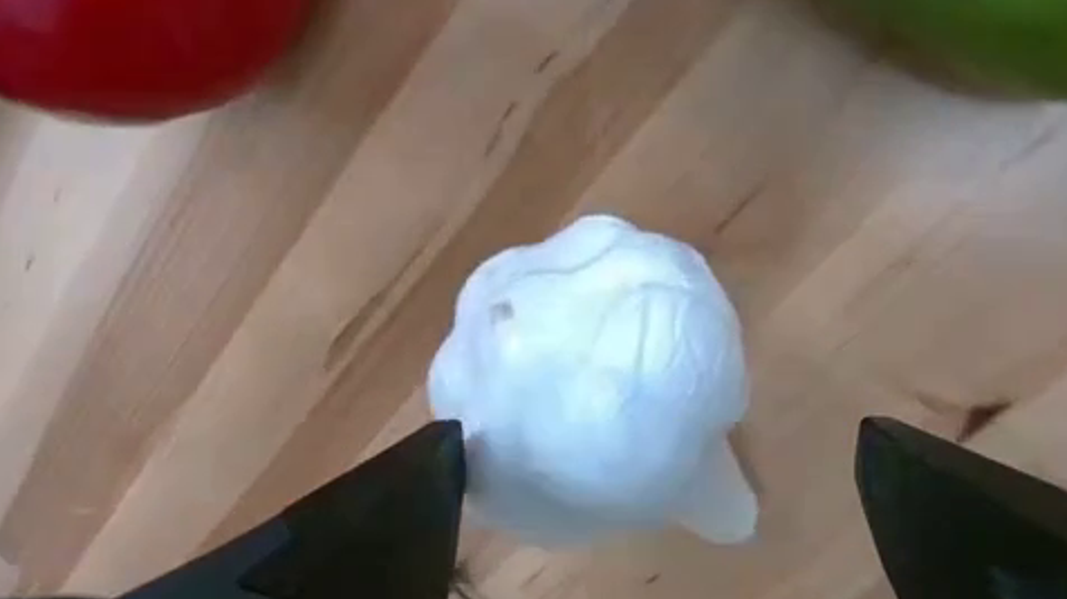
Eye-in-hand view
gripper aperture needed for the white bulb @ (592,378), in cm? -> Something like 5.3 centimeters.
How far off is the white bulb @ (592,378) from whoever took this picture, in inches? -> Approximately 4.2 inches.
